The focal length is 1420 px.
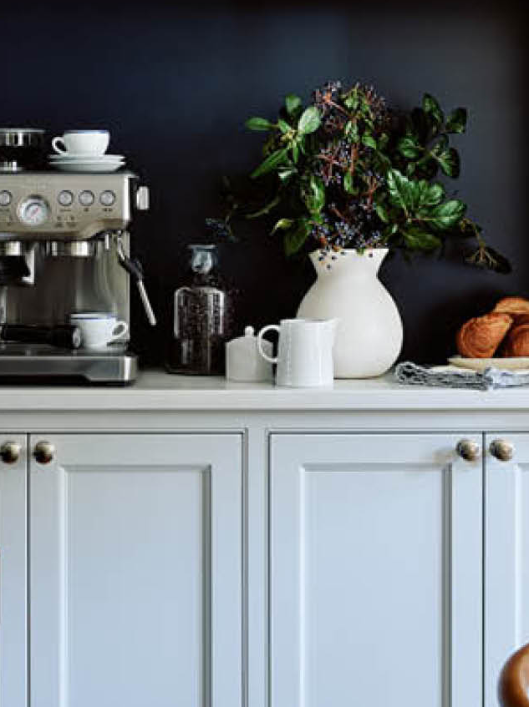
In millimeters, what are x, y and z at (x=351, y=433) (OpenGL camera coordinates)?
(146, -133, -2448)

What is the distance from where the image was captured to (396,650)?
8.21ft

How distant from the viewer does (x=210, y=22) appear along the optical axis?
9.16ft

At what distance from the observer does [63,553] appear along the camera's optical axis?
97.0 inches

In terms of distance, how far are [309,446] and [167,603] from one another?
14.1 inches

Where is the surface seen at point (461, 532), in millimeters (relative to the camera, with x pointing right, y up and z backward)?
(333, -300, -2479)

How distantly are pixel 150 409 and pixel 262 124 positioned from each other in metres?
0.59

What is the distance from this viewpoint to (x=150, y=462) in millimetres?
2447

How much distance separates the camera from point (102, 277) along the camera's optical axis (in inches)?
102

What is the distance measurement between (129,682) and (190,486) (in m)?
0.35

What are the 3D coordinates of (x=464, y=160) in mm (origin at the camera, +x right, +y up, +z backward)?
(402, 388, -2847)

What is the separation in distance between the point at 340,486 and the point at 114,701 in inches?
20.9

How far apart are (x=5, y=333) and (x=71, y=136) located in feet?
1.24

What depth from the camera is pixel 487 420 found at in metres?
2.46

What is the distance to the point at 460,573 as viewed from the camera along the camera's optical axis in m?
2.49

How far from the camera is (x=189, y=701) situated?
2501mm

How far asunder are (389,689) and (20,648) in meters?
0.63

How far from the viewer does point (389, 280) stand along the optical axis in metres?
2.87
